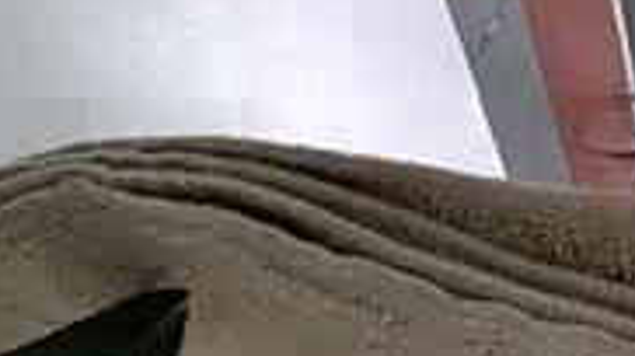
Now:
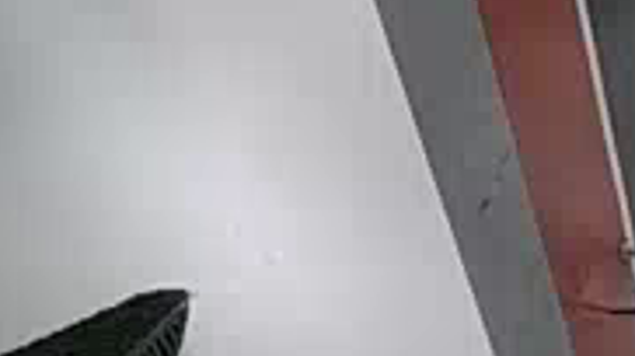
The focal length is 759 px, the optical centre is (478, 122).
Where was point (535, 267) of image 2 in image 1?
[537, 109]
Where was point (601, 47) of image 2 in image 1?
out of view
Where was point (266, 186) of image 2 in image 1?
out of view
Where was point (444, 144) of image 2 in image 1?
out of view
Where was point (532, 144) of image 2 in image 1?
out of view
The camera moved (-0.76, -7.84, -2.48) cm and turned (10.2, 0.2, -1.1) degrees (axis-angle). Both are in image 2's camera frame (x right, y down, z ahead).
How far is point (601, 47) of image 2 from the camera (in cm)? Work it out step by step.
Same point in image 1: out of view, so can't triangulate
Depth by eye ≈ 338.7 cm
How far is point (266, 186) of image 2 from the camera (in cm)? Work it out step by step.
Same point in image 1: out of view, so can't triangulate
Depth by eye ≈ 32.9 cm
